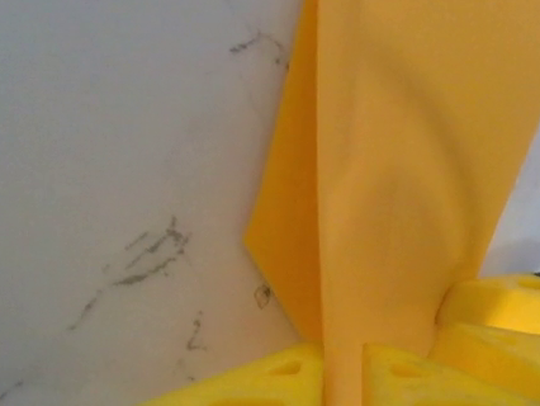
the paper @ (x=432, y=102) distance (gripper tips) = 0.06 m.
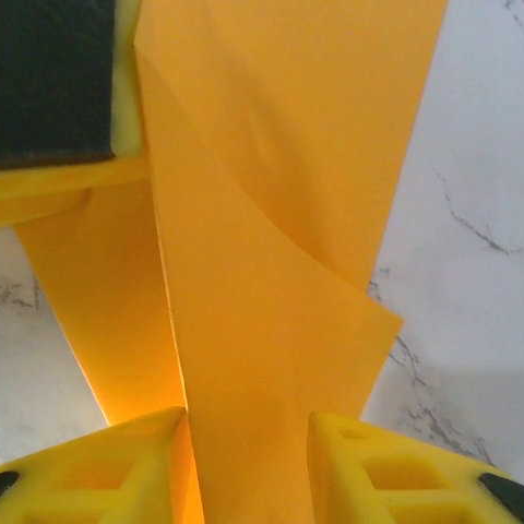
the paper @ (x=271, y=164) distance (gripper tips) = 0.07 m.
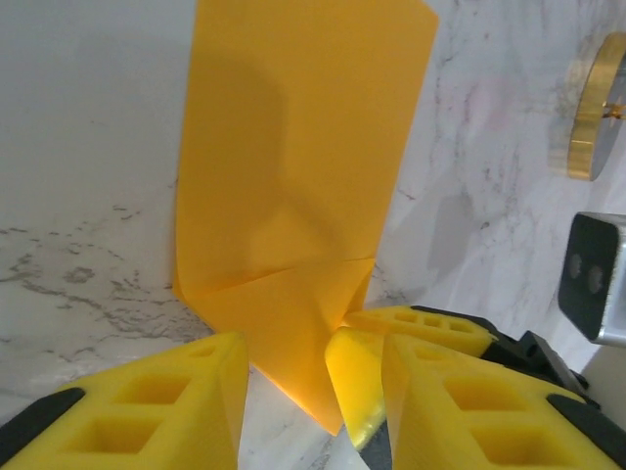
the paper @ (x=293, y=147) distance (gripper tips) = 0.06 m.
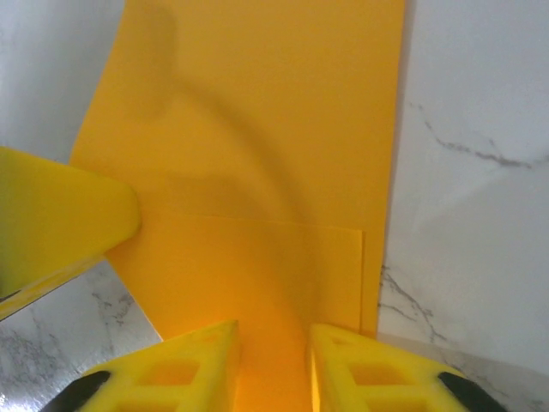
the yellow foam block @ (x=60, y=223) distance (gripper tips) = 0.06 m.
